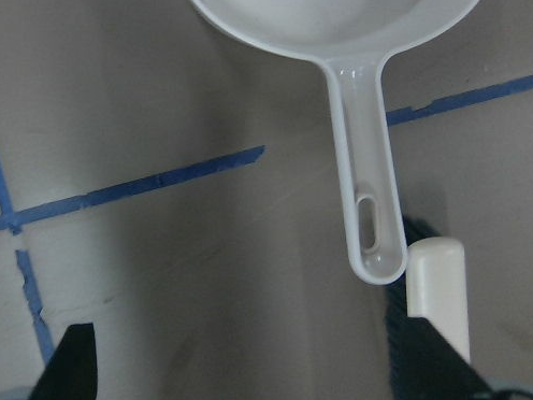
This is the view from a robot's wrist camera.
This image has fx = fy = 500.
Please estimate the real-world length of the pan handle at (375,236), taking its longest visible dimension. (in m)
0.131 metres
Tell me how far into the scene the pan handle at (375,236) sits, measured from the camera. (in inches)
11.3 inches
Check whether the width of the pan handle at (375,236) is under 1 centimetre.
no
